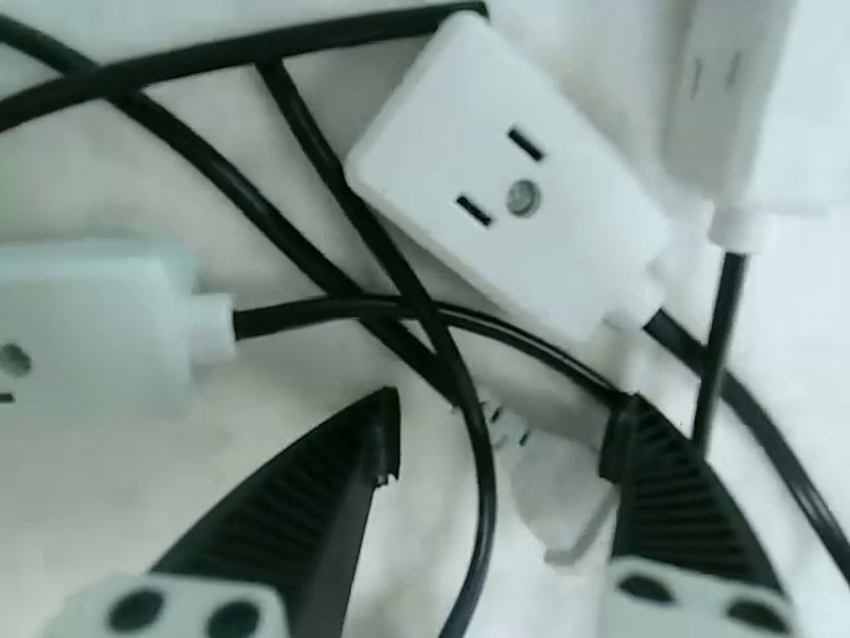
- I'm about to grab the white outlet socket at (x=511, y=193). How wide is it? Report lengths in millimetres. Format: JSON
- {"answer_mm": 29}
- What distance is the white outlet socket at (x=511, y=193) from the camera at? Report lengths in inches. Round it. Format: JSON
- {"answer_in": 4}
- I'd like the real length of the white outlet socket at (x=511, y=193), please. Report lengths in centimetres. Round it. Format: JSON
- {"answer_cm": 5}
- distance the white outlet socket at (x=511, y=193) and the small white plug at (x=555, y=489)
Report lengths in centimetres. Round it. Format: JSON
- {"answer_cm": 6}
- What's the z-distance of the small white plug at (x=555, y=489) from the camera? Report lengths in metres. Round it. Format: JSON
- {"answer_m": 0.12}
